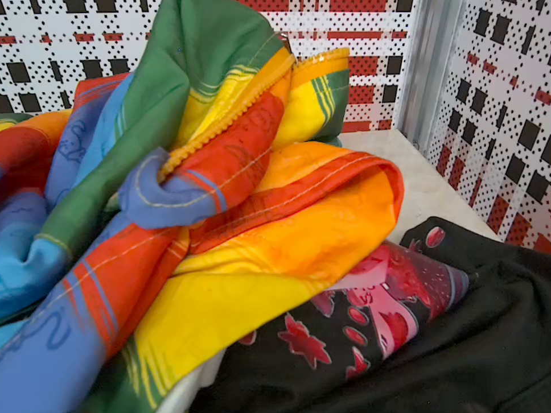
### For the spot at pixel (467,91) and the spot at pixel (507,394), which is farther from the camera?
The spot at pixel (467,91)

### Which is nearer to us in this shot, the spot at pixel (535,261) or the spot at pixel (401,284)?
The spot at pixel (401,284)

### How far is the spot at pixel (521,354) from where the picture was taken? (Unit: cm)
About 19.3 cm

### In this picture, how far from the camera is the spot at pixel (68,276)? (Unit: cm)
About 11.2 cm

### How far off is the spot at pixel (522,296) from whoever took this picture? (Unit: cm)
About 21.2 cm

